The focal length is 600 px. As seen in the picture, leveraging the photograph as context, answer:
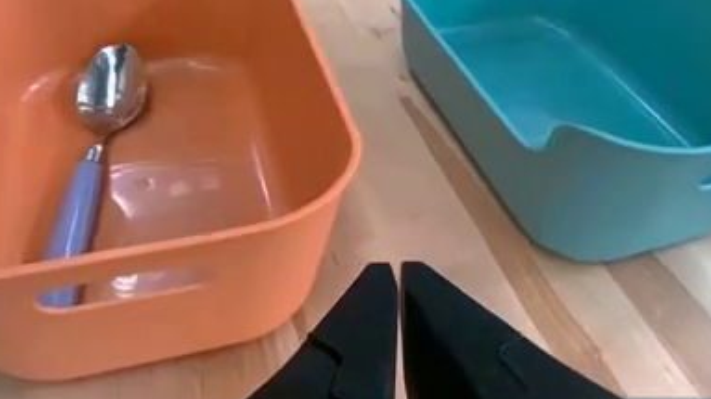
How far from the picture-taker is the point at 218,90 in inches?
12.46

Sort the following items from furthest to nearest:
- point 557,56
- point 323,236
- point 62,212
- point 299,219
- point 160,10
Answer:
point 557,56 > point 160,10 > point 62,212 > point 323,236 > point 299,219

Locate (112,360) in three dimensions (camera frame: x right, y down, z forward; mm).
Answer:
(-79, 53, 196)

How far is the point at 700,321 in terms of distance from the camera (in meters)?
0.246

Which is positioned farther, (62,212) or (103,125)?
(103,125)

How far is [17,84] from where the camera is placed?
0.294m

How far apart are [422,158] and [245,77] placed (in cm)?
10.3

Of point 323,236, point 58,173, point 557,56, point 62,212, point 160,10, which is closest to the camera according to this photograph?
point 323,236

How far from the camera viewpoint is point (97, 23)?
30.4 cm

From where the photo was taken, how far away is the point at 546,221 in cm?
24.8

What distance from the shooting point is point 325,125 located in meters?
0.207

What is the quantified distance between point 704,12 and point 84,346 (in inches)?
12.38

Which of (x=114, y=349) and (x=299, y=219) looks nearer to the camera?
(x=299, y=219)

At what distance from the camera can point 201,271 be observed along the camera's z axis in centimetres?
18.2

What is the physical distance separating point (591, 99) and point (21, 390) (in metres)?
0.304

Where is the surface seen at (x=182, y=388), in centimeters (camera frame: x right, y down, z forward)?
(-6.0, 6.6, 20.9)

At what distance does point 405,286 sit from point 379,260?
0.164 m

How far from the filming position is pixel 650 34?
33.0 centimetres

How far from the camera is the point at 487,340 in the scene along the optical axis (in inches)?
2.91

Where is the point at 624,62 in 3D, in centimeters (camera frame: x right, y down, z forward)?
(15.5, -7.9, 34.9)

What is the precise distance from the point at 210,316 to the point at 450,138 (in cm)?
16.7

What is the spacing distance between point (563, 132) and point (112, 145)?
0.202m

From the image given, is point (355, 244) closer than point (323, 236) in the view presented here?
No
